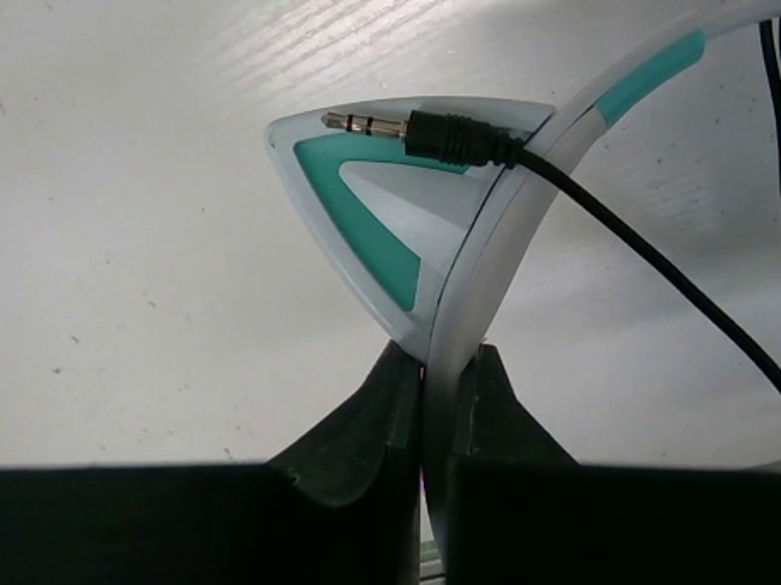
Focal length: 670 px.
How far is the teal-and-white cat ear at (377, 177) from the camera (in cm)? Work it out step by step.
True span: about 3.9 cm
Edges: (272, 123), (469, 225)
Span in the image = sqrt((469 - 272)^2 + (225 - 123)^2) = 222 px
Distance = focal length * true span / span in the image = 670 * 3.9 / 222 = 11.8 cm
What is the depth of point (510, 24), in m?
0.221
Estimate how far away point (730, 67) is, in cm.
21.7
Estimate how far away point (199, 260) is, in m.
0.284
